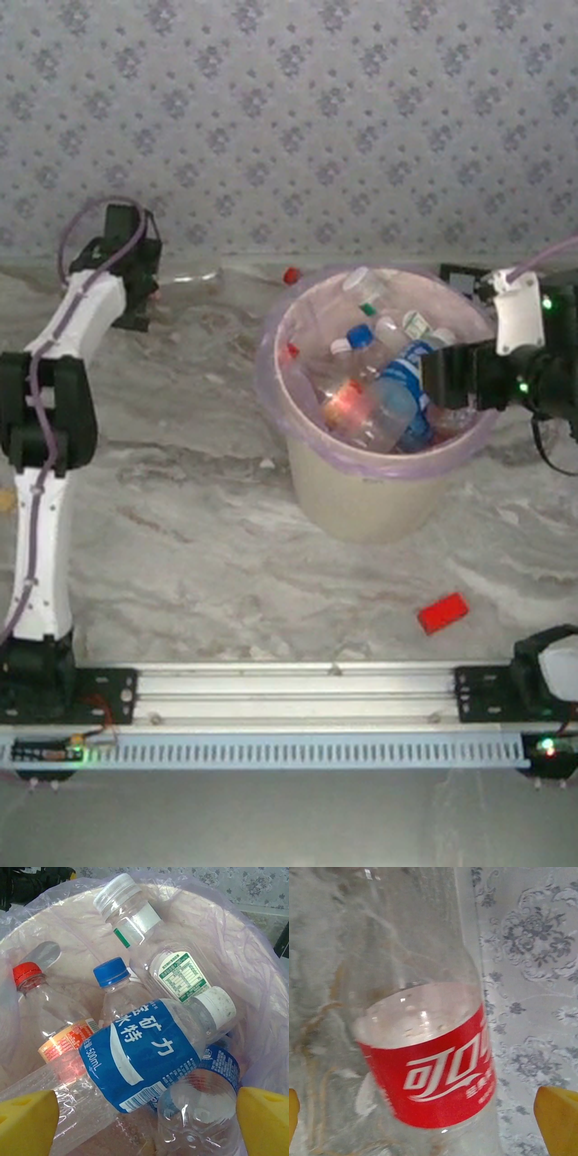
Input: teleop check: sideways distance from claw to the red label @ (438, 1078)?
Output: 0.009 metres to the right
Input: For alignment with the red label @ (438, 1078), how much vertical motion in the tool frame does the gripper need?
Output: 0.009 metres up
